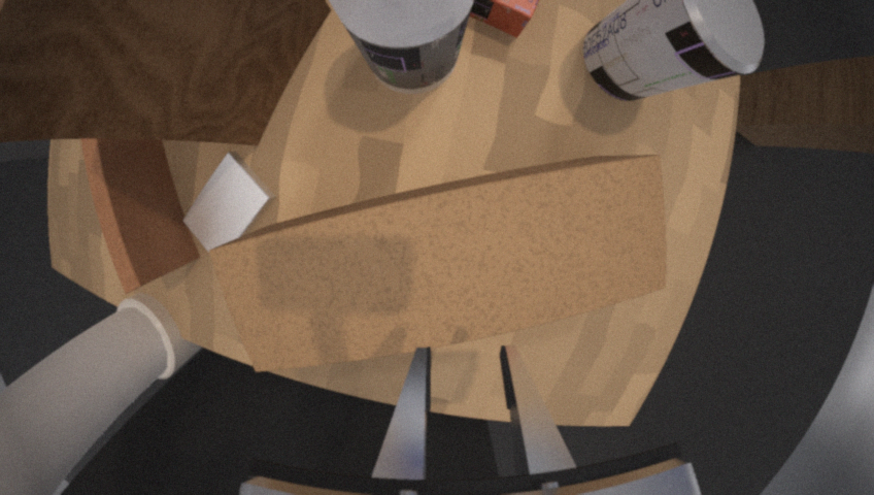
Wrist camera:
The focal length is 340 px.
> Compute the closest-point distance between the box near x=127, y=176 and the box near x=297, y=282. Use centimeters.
7.6 centimeters.
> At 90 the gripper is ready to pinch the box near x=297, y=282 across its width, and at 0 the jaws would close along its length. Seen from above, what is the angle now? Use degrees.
12 deg.
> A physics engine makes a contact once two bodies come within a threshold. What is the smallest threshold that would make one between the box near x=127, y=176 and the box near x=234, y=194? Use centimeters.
0.6 centimeters.
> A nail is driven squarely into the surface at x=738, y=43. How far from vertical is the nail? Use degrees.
0 deg.
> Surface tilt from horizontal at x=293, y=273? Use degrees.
0 deg.
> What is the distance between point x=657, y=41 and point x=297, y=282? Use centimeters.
22.4 centimeters.
